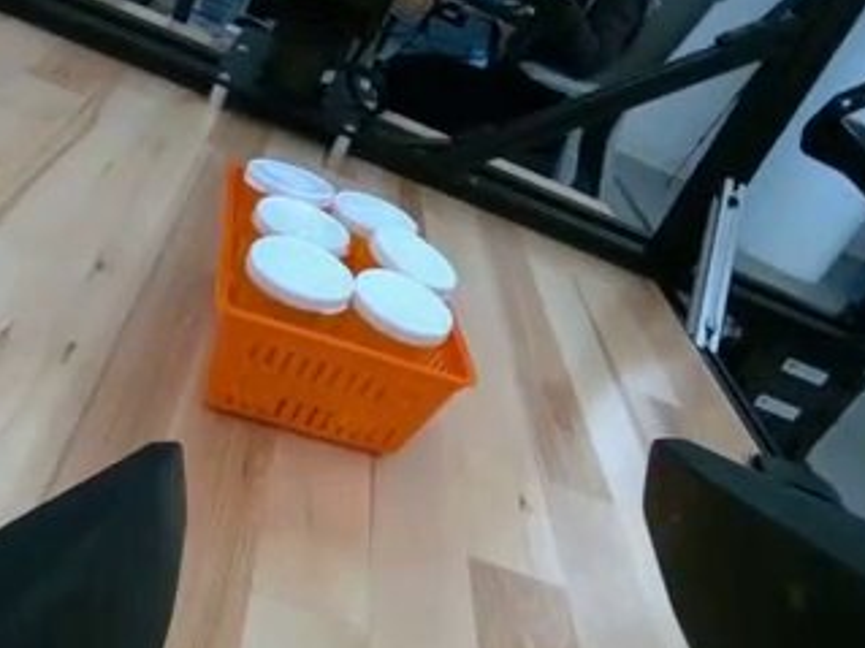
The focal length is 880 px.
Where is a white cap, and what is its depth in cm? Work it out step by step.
Position in the image: (397, 305)
Edge pixels: (355, 285), (450, 332)
Apparent size = √((450 - 355)² + (332 - 285)²) = 106 px
Physical size ≈ 4.4 cm
Distance = focal length · physical size / apparent size = 880 · 4.4 / 106 = 36.5 cm
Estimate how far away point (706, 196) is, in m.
0.767
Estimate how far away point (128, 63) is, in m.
0.710
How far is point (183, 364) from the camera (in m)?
0.395
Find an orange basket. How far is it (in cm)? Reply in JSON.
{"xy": [305, 378], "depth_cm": 35.7}
